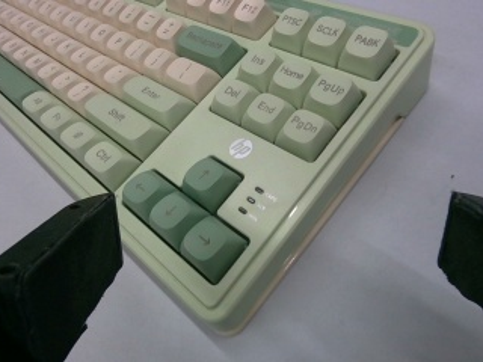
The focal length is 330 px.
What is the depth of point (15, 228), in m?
0.171
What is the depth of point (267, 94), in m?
0.140
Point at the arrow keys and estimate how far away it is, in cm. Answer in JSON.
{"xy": [183, 208], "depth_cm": 12.1}
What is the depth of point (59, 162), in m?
0.158
